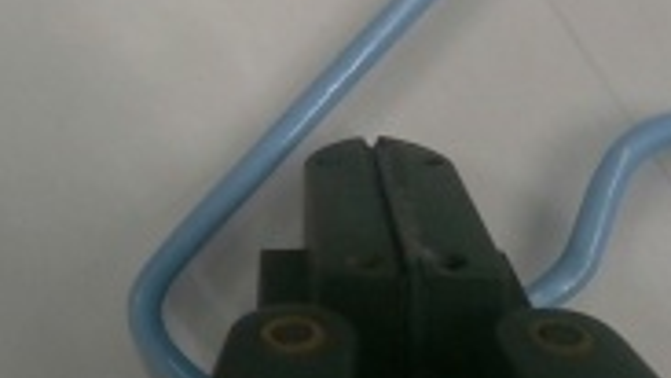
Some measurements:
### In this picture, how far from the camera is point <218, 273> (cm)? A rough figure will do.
about 12 cm

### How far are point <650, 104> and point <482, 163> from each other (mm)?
about 26 mm

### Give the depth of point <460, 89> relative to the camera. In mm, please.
about 116 mm

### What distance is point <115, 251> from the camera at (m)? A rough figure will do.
about 0.11 m

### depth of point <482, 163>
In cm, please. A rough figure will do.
about 12 cm

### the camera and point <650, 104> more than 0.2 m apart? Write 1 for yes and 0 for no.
0

